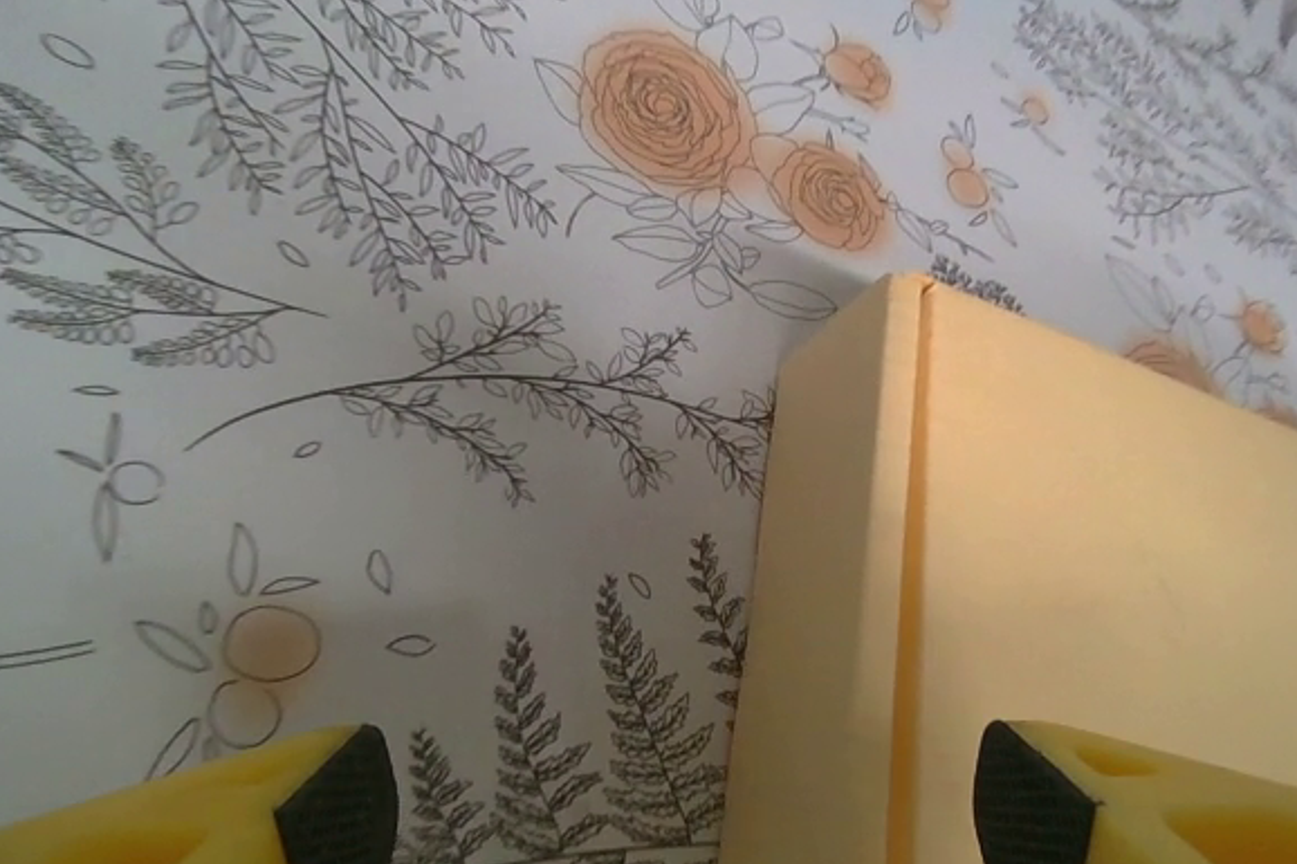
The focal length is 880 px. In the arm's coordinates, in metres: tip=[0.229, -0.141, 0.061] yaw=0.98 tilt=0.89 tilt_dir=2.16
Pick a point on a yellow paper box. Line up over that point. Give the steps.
Yellow paper box: pixel (1015, 524)
Going straight down, the gripper lands at: (548, 765)
Gap right in the image: about 0.060 m
Gap up in the image: about 0.034 m
Image right, in the arm's axes = (cos(yaw), sin(yaw)) = (cos(0.98), sin(0.98)) = (0.557, 0.830)
Image up, in the arm's axes = (-sin(yaw), cos(yaw)) = (-0.830, 0.557)
Move = gap right * image right + gap up * image up = 0.060 * (0.557, 0.830) + 0.034 * (-0.830, 0.557) = (0.005, 0.069) m
New position = tip + move = (0.229, -0.141) + (0.005, 0.069) = (0.234, -0.072) m
Distance to move = sqrt(0.005^2 + 0.069^2) = 0.069 m
Lined up already (within 0.02 m)? 0.069 >= 0.02, so no
